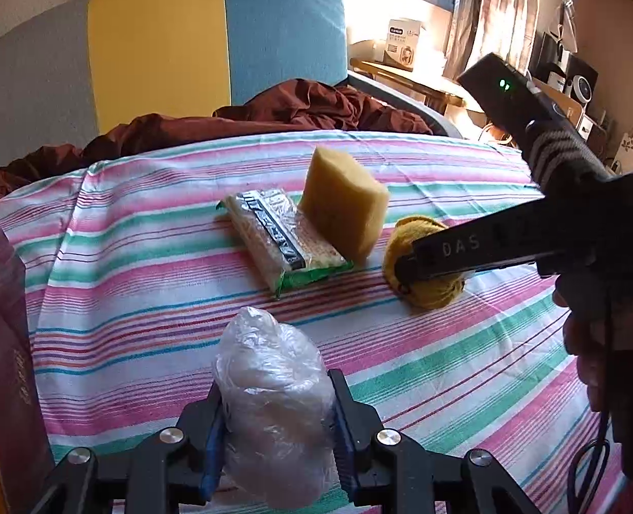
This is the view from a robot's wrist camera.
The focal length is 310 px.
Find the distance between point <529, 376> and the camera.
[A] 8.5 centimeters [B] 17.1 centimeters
[B] 17.1 centimeters
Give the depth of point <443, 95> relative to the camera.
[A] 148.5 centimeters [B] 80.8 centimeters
[B] 80.8 centimeters
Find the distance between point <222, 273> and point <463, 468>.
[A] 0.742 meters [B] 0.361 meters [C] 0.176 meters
[C] 0.176 meters
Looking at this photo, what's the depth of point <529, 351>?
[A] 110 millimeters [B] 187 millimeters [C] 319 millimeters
[B] 187 millimeters
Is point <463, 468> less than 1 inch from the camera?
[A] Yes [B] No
[B] No
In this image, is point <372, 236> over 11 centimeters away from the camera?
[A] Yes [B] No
[A] Yes
